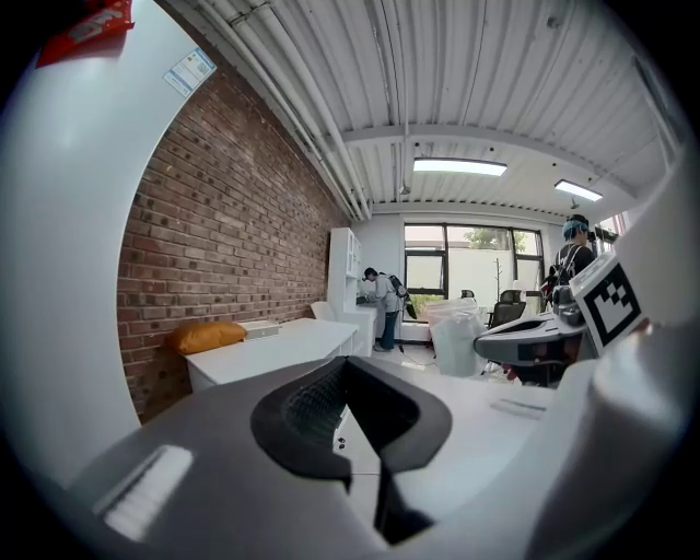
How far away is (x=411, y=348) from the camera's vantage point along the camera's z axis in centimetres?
285.0

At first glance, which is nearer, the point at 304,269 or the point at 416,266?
the point at 304,269

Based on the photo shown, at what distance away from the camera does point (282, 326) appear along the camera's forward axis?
125.8 centimetres

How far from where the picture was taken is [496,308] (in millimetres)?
1621

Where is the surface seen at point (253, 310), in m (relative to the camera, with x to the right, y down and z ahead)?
(-0.668, 0.219, 1.064)

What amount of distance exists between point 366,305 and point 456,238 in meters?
2.581

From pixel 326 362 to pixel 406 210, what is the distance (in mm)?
3709

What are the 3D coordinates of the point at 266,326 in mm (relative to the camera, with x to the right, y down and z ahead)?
(-503, 293, 940)

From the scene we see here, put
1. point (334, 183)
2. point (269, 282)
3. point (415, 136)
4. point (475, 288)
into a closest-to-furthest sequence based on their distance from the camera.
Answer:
point (269, 282), point (415, 136), point (334, 183), point (475, 288)

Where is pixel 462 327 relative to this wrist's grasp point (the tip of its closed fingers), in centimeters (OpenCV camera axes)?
(13.1, 0.6, 6.3)

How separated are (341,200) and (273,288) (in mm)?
2131

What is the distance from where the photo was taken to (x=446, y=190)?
2669mm

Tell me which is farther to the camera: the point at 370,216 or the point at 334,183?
the point at 370,216

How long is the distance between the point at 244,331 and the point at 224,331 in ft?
0.375

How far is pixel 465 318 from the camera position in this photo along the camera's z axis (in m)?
0.174

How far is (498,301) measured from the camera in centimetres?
250.4

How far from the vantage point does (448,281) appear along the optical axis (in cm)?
326.9

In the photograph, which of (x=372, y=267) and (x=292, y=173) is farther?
(x=372, y=267)

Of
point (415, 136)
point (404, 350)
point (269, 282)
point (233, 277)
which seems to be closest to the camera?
point (233, 277)

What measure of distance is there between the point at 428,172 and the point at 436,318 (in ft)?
9.642

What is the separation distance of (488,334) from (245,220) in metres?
1.253

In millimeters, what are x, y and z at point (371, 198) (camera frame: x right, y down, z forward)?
(490, -1690, 3237)

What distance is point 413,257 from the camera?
3.501 metres

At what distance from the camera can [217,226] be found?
2.510ft

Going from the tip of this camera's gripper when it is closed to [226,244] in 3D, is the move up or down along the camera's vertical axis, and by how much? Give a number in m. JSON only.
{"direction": "up", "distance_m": 0.259}

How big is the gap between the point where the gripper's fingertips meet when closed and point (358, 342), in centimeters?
193.6

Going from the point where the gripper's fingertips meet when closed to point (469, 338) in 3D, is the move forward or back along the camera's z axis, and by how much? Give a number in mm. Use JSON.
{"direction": "forward", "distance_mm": 61}
